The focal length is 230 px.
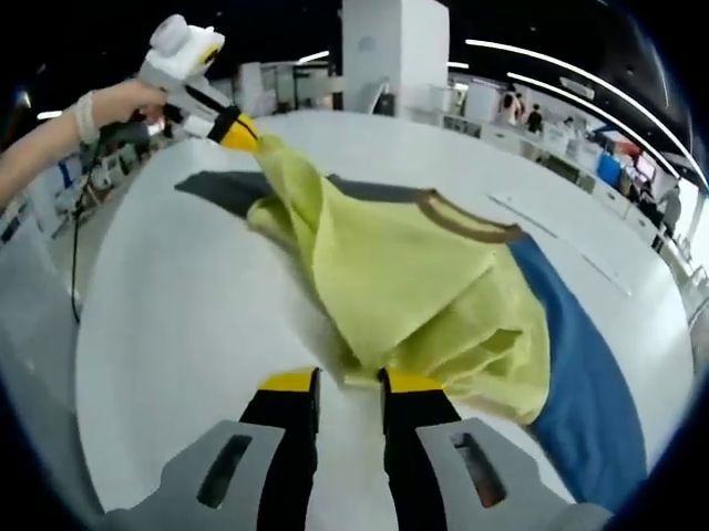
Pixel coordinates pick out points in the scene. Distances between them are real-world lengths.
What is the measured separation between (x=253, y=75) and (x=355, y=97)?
449.0 centimetres

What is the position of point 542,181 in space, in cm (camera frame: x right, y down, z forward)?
(50.3, -22.2, 43.4)

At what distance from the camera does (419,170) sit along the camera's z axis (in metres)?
0.375

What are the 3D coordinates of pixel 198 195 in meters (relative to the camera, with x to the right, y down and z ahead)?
(-0.252, -0.118, 0.319)

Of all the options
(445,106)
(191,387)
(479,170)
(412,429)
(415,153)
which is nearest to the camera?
(412,429)

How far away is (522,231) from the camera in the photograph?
8.78 inches

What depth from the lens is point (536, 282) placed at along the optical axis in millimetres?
168

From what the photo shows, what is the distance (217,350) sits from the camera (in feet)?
0.427

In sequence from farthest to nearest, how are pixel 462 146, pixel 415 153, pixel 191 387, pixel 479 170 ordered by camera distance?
pixel 462 146 → pixel 415 153 → pixel 479 170 → pixel 191 387

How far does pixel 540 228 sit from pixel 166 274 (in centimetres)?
46.3

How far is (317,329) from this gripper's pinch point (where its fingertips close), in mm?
40

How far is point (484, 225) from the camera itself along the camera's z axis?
0.791 ft

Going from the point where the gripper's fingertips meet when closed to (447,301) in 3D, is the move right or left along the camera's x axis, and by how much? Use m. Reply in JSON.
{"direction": "right", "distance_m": 0.042}

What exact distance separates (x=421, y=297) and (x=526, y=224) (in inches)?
10.16

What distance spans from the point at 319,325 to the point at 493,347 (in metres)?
0.107

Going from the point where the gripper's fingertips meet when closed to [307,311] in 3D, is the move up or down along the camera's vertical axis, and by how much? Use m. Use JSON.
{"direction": "up", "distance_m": 0.025}

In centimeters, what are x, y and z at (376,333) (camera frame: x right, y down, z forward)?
(1.3, 3.5, 12.0)

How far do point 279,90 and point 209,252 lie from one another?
24.736 ft

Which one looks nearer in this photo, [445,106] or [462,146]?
[462,146]

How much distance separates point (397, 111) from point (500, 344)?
9.300 ft

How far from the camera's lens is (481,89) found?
58.32 inches

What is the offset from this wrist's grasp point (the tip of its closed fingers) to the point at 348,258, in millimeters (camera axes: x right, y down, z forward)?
(-13, -61, 26)

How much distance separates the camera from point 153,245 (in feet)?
0.727

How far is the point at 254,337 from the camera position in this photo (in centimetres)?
14.0

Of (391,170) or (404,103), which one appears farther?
(404,103)

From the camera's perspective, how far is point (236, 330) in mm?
143
